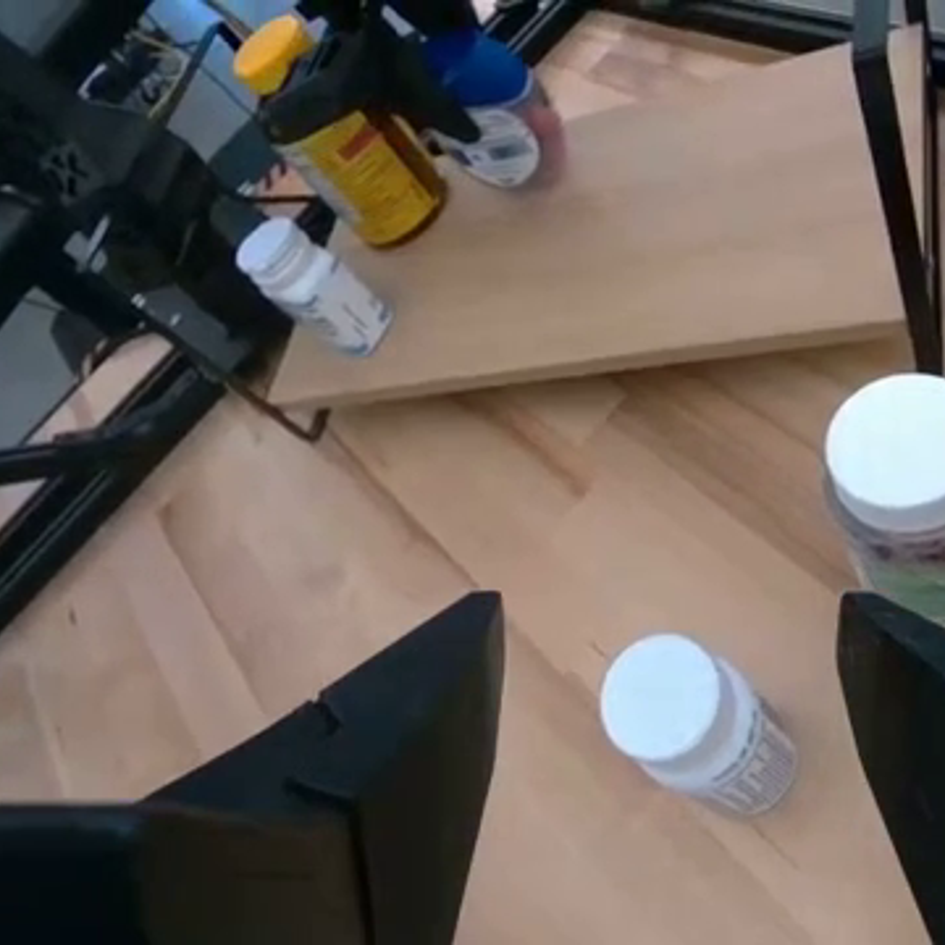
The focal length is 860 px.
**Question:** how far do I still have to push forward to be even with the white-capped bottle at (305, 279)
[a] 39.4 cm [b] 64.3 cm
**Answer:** a

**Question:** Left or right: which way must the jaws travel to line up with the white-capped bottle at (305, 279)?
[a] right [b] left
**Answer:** b

